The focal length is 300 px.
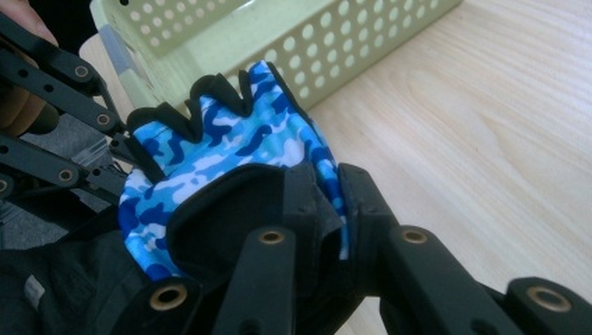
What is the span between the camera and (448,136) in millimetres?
213

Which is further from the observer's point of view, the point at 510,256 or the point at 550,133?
the point at 550,133

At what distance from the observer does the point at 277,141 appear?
99mm

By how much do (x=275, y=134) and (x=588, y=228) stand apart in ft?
0.61

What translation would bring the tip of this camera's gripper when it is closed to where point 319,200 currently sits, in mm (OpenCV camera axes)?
(-2, 1, -26)

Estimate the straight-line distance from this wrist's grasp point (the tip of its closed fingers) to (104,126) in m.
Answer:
0.10

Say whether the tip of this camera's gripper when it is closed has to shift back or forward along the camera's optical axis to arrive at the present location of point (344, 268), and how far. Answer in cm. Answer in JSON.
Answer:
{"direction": "back", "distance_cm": 3.1}

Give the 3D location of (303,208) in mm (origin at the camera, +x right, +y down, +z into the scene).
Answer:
(2, 10, 74)

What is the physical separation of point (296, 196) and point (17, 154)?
125mm

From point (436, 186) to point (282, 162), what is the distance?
141 mm

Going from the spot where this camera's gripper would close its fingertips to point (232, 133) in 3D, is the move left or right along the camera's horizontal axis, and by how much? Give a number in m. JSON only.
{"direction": "left", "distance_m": 0.031}

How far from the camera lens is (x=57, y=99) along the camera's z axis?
128 millimetres

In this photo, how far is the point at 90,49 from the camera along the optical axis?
0.40 metres

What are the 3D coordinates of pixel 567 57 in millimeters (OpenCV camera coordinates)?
(198, -80, 218)

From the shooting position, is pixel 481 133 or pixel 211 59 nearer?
pixel 481 133

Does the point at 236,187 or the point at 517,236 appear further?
the point at 517,236

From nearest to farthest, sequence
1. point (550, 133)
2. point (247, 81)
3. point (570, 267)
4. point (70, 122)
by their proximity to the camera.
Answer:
point (247, 81)
point (570, 267)
point (550, 133)
point (70, 122)

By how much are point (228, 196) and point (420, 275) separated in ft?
0.20

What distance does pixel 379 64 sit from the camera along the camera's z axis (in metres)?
0.26

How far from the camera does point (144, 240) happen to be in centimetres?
9.2

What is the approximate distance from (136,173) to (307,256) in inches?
2.86

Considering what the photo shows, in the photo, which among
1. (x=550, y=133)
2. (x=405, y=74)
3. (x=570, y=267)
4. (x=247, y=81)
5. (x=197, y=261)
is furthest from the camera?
(x=405, y=74)

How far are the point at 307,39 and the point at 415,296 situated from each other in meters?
0.18

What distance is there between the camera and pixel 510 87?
0.22 meters

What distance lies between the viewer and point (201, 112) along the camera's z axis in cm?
11.0

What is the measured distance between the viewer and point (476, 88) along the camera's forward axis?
22.5 cm

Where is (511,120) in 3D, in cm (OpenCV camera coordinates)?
(14.9, -3.3, 20.7)
